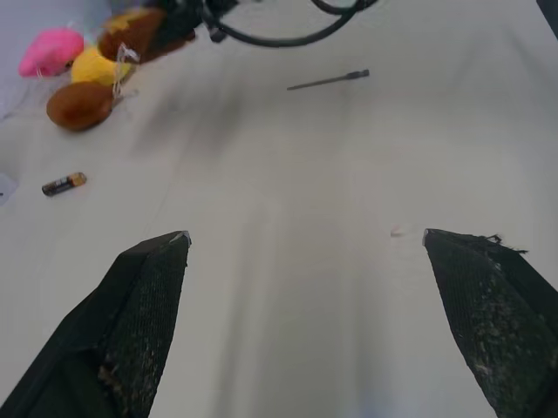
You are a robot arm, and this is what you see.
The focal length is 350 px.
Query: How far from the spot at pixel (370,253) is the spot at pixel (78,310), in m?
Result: 0.217 meters
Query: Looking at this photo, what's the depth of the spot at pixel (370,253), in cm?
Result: 25.3 centimeters
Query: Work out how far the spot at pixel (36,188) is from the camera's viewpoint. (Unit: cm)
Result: 41.8 centimeters
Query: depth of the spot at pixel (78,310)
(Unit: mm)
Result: 63 millimeters
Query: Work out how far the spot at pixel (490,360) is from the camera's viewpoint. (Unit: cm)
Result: 7.1 centimeters
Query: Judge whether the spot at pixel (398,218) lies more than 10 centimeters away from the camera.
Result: Yep
